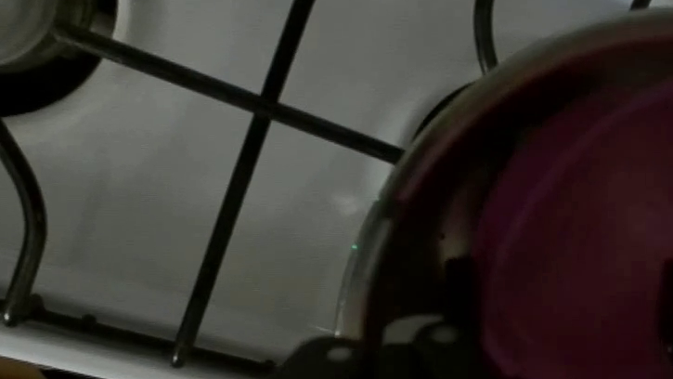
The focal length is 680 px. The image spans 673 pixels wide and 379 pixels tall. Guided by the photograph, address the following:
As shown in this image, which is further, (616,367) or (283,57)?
(283,57)

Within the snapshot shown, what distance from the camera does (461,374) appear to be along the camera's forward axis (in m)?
0.105

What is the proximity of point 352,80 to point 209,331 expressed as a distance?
0.415 ft

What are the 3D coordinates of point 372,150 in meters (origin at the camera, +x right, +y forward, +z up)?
(0.014, 0.255, 0.015)

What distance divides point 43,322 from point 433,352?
0.221 metres

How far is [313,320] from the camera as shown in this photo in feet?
1.066

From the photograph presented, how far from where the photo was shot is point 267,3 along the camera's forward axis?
11.49 inches

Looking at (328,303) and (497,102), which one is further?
(328,303)

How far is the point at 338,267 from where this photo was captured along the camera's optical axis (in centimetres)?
32.2

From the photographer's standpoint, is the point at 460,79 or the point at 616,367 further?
the point at 460,79

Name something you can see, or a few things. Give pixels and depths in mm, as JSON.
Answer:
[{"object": "white enamel stove bench", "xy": [151, 176], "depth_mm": 305}]

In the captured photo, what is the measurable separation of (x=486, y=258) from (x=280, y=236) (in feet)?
0.565

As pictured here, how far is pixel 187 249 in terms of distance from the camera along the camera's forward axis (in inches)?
12.31

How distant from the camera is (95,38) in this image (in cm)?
24.1

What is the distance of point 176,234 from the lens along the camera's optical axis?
311 millimetres

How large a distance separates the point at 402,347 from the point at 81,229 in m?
0.214

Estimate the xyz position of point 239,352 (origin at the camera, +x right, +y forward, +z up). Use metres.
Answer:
(-0.042, 0.308, -0.072)

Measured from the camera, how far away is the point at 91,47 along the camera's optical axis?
0.240 metres
